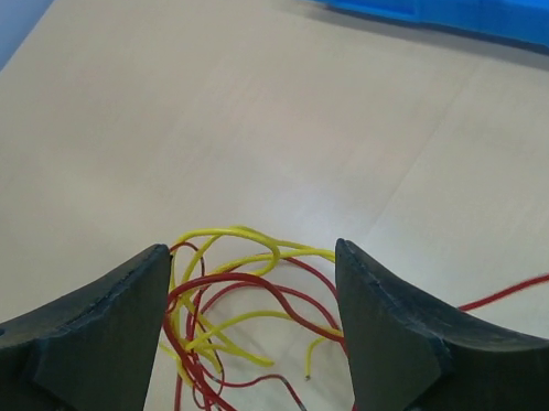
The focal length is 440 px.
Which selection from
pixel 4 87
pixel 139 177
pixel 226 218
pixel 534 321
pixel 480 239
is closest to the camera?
pixel 534 321

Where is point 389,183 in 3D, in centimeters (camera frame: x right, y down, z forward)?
(7.8, -1.5, 29.7)

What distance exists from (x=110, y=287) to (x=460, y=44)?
30.2 centimetres

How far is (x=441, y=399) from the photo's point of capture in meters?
0.061

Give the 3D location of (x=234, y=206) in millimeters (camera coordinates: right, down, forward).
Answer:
(-31, 1, 339)

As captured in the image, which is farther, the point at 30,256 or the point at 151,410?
the point at 30,256

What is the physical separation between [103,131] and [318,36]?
0.744 feet

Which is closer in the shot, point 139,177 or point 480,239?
point 480,239

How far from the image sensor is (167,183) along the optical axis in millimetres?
372

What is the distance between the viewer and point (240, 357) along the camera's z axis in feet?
0.974

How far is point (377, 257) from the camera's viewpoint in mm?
284

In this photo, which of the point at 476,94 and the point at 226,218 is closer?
the point at 476,94

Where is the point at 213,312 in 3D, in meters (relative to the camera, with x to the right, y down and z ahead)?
(-0.044, 0.077, 0.316)

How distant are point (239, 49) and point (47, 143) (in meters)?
0.230

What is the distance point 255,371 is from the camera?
0.952 ft

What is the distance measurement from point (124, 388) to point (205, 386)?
7.96 inches

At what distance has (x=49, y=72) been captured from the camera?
497 mm

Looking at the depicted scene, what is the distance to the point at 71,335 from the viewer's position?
0.075 meters

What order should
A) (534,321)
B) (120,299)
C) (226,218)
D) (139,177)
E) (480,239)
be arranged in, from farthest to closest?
(139,177), (226,218), (480,239), (534,321), (120,299)

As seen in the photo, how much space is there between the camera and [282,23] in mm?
381

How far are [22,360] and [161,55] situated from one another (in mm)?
415

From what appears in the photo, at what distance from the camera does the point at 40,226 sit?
1.366 ft

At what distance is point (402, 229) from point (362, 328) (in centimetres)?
18.5
